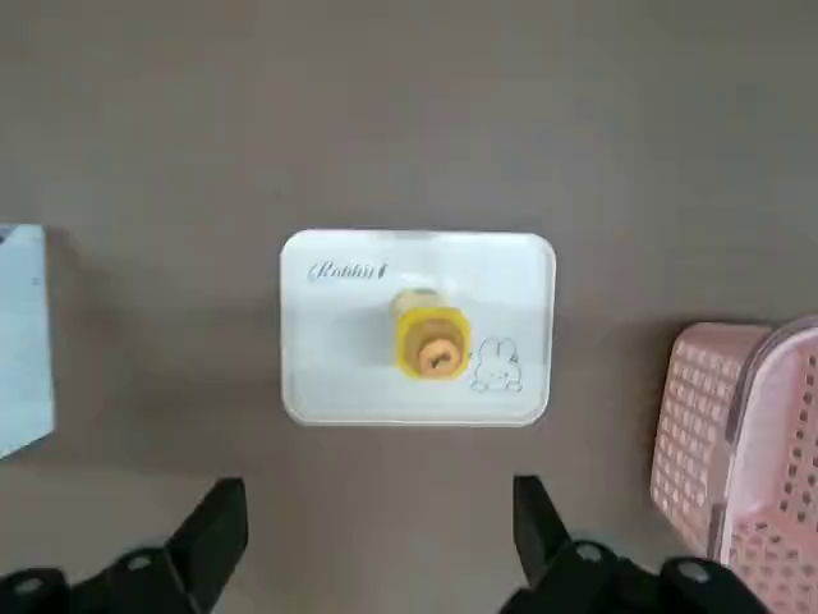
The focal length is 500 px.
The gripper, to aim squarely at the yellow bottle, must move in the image up.
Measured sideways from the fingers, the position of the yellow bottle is 2.4 cm to the right.
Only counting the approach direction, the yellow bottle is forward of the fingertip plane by 22.0 cm.
